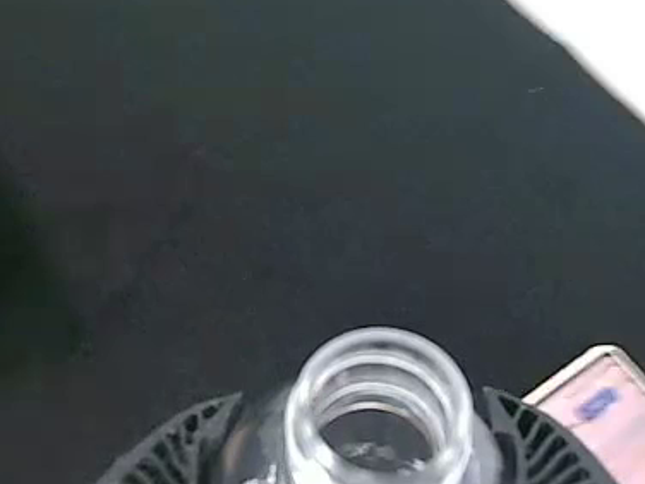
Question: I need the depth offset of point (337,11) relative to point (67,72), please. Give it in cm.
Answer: Roughly 5.7 centimetres

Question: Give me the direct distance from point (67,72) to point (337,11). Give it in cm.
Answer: Roughly 14.9 centimetres

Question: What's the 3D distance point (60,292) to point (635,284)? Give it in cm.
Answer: Roughly 27.2 centimetres

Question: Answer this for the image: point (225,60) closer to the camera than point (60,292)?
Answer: No

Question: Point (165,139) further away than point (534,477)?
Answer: Yes

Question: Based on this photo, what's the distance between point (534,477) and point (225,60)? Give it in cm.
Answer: Roughly 33.4 centimetres

